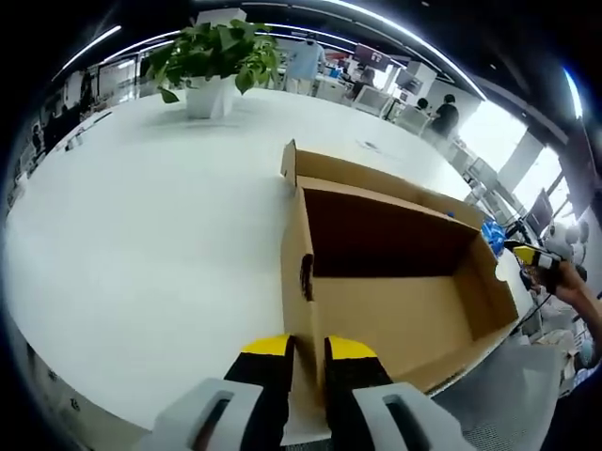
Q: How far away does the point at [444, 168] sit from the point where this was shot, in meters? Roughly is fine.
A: 0.72
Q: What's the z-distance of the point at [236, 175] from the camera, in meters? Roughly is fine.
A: 0.28
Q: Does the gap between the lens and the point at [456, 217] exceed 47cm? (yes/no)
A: No.
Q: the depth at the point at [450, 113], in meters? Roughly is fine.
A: 2.10
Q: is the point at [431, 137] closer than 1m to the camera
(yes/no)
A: No.
